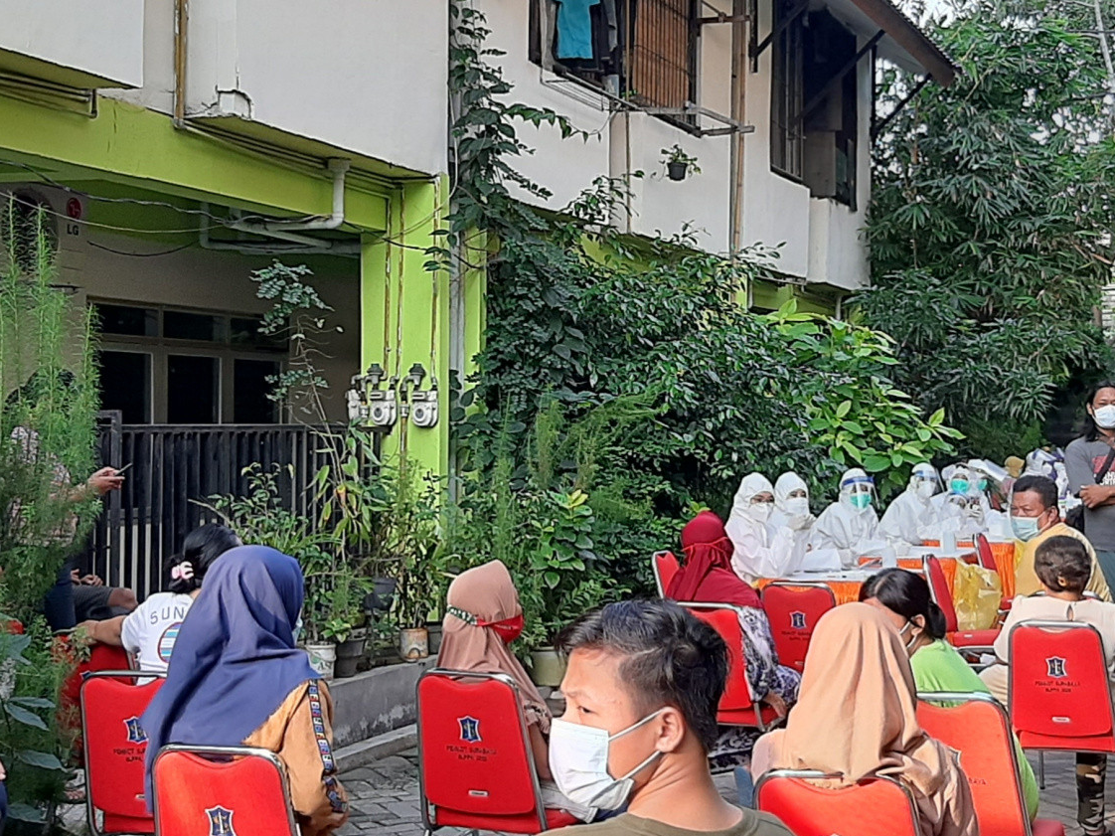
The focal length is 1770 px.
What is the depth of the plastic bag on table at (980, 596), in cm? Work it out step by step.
Edges: (976, 564), (976, 630)
Actual span ~ 38.4 cm
Apparent span = 630 - 564 = 66 px
Depth = focal length * actual span / apparent span = 1770 * 38.4 / 66 = 1029.8 cm
